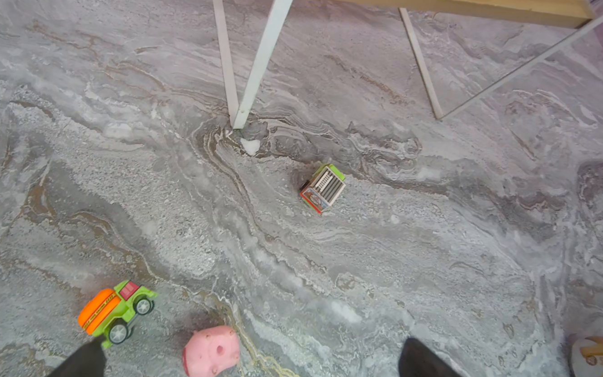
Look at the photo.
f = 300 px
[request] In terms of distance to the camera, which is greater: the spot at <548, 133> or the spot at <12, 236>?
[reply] The farther one is the spot at <548, 133>.
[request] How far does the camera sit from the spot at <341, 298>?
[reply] The camera is 30.7 centimeters from the spot at <341, 298>.
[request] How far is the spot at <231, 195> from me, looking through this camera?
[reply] Somewhere near 29.1 centimeters.
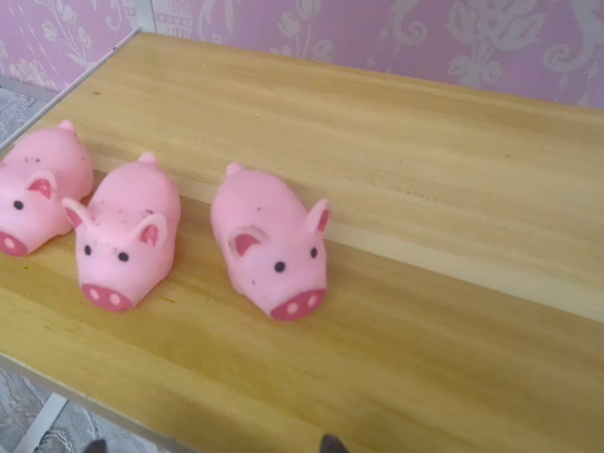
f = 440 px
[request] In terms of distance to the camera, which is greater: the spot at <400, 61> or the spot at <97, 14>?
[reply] The farther one is the spot at <97, 14>.
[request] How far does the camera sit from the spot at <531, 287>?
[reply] The camera is 15.9 centimeters from the spot at <531, 287>.
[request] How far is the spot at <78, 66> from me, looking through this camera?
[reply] Somewhere near 48.0 centimeters.
